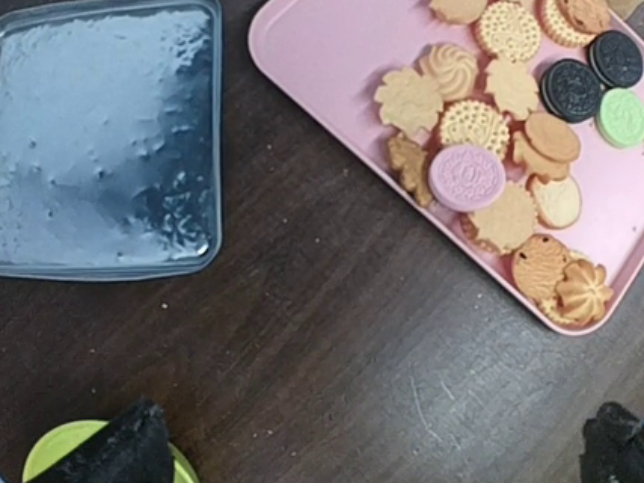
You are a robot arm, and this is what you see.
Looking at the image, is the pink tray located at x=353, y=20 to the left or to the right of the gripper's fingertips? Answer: left
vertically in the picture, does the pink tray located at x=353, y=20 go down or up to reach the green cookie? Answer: down
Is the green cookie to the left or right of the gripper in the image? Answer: right
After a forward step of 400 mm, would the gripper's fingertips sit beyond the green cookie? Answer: yep
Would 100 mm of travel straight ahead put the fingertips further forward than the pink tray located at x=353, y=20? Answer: nope
